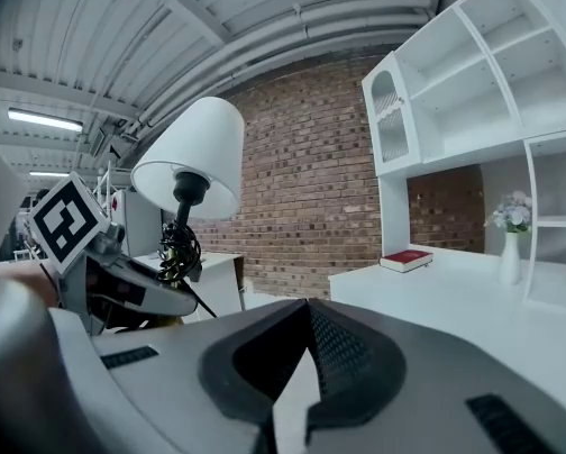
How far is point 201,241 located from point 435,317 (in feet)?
6.537

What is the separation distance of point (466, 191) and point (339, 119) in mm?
1068

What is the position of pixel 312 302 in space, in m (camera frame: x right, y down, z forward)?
(0.018, 0.048, 0.102)

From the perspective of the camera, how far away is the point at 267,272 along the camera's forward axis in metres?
1.490

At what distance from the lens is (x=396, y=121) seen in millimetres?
616

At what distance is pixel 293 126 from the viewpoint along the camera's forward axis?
4.125 ft

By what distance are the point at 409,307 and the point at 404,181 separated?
0.764 meters

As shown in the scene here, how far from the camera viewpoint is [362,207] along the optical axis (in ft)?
3.603

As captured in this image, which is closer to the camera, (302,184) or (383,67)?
(383,67)

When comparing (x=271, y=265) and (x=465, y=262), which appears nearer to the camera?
(x=465, y=262)

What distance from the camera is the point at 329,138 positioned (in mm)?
1146

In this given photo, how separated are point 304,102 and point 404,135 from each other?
3.080 ft

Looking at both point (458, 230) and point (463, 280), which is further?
point (458, 230)

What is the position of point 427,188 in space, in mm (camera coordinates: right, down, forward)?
(959, -258, 877)

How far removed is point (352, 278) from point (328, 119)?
1141 millimetres

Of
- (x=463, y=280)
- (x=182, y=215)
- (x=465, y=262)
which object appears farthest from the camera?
(x=465, y=262)

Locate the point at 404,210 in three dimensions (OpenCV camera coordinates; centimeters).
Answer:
(72.8, -9.4, 85.8)

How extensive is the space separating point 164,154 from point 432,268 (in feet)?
3.379

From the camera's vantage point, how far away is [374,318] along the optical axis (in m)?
0.073

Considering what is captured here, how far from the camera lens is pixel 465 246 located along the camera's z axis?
778 mm

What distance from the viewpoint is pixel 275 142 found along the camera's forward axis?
1.337 meters

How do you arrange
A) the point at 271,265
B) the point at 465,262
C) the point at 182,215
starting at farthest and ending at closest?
the point at 271,265
the point at 465,262
the point at 182,215

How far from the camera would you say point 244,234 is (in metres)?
1.558
